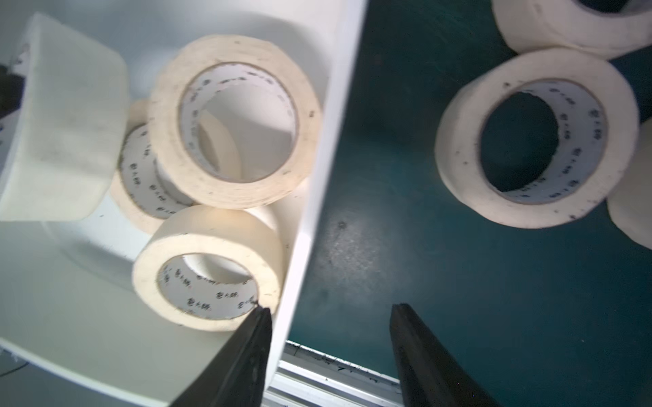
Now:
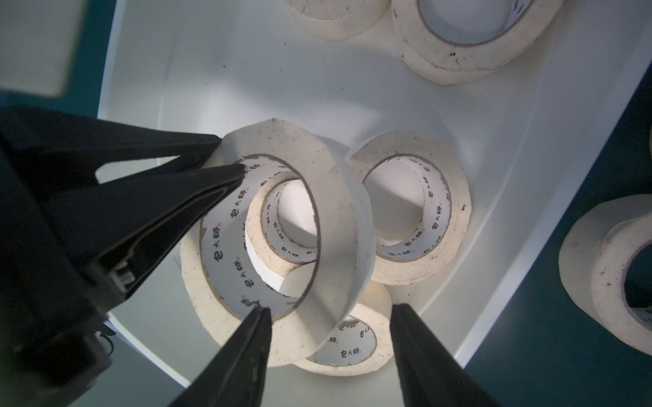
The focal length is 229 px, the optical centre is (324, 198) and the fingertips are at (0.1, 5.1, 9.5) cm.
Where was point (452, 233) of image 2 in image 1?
[304, 143]
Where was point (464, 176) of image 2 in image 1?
[306, 80]
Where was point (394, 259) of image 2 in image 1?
[239, 180]
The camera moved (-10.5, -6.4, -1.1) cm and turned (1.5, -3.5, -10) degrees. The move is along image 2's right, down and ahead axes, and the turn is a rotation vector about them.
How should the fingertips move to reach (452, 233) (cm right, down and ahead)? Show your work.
In image 1: (304, 143)
Lens distortion: small
With the camera's turn undone = (304, 143) rotated by (-1.5, 3.5, 10) degrees = (327, 148)
Shift in x = 327 - 452 = -125 px
Pixels from centre = 327 - 324 = 3 px
Depth = (focal length * move right - pixels from centre * move ahead) / shift = (229 * (-10.5) - 3 * (-1.1)) / (-125) = (-2404.5 - (-3.3)) / (-125) = -2401.2 / (-125) = 19.2 cm
Right of the camera ~ 10.8 cm
Down from the camera ~ 2.8 cm
From the fingertips = (right, down, depth) - fingertips = (10.8, 2.8, 19.2) - (0.1, 5.1, 9.5) = (10.7, -2.3, 9.7) cm
Would closing now pinch that exact spot? no
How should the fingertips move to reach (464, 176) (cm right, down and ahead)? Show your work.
In image 1: (306, 80)
Lens distortion: small
With the camera's turn undone = (306, 80) rotated by (-1.5, 3.5, 10) degrees = (340, 87)
Shift in x = 340 - 464 = -124 px
Pixels from centre = 340 - 324 = 16 px
Depth = (focal length * move right - pixels from centre * move ahead) / shift = (229 * (-10.5) - 16 * (-1.1)) / (-124) = (-2404.5 - (-17.6)) / (-124) = -2386.9 / (-124) = 19.2 cm
Right of the camera ~ 11.8 cm
Down from the camera ~ -1.7 cm
From the fingertips = (right, down, depth) - fingertips = (11.8, -1.7, 19.2) - (0.1, 5.1, 9.5) = (11.7, -6.8, 9.7) cm
Would closing now pinch that exact spot? no
